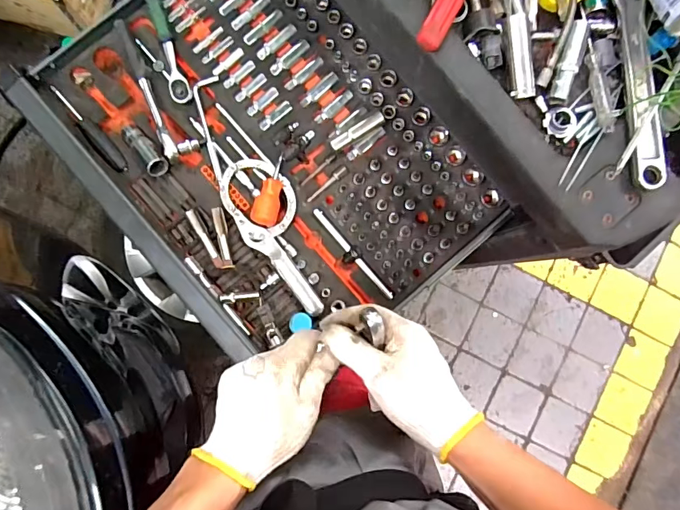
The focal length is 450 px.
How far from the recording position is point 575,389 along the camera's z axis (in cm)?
138.4

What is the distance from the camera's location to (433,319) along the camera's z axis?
1.378m

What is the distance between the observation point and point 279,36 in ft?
2.015

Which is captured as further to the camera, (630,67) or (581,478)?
(581,478)

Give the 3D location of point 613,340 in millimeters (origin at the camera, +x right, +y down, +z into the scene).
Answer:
(865, 270, 1390)

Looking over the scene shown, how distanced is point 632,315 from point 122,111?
59.05 inches

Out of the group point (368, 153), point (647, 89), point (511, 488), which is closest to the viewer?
point (511, 488)

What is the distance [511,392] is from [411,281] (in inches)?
38.32

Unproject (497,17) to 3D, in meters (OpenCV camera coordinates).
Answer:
(0.159, -0.238, 0.446)

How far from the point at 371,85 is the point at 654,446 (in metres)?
1.487

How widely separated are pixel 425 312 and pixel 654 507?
947 mm

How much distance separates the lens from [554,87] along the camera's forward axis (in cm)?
44.1

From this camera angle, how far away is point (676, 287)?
140.9 centimetres

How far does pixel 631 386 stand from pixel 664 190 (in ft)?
4.056

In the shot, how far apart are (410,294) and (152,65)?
45.8cm

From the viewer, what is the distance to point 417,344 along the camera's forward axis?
1.356 feet

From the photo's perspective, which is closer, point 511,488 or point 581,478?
point 511,488

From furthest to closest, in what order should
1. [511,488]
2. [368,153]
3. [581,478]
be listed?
[581,478], [368,153], [511,488]

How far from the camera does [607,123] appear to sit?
430mm

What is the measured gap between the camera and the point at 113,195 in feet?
1.855

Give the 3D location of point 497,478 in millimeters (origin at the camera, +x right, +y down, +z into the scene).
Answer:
(127, 180, 357)

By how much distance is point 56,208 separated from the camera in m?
1.400
